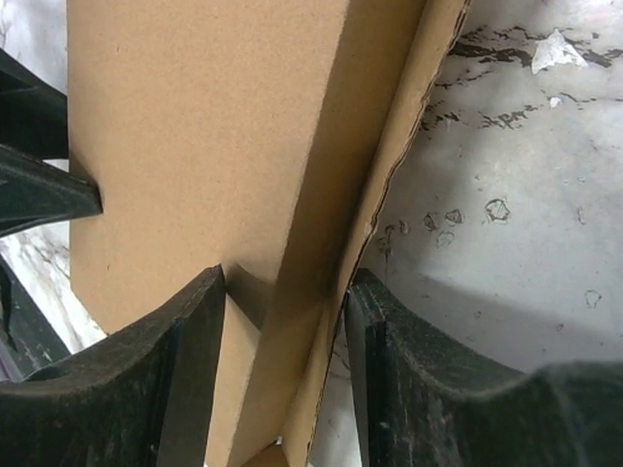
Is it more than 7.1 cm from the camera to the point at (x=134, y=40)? Yep
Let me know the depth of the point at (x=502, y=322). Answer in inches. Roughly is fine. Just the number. 5
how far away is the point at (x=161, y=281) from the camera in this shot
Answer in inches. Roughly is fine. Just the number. 7
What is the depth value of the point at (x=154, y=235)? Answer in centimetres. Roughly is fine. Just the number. 18
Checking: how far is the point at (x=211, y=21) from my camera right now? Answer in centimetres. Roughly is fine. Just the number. 13
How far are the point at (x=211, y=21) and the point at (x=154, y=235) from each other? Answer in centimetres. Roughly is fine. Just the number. 8
